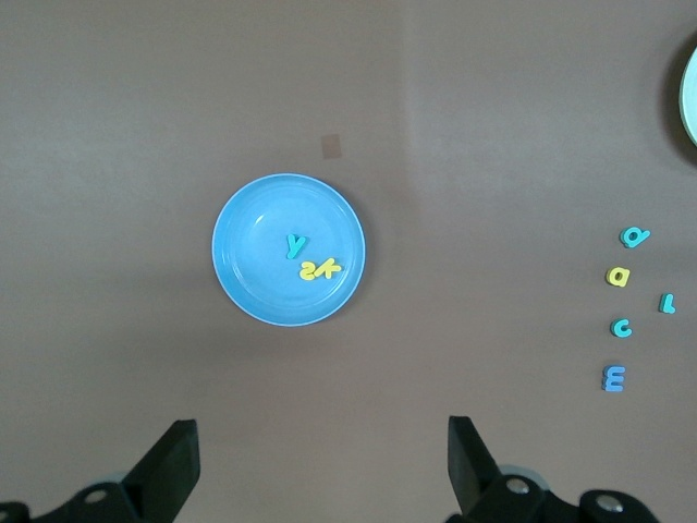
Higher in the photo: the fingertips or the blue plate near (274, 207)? The blue plate near (274, 207).
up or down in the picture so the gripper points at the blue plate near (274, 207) Up.
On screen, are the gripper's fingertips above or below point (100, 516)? Above.
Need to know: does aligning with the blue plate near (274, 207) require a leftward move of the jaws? Yes.
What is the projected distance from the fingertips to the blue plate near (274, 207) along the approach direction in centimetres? Around 40.0 cm.
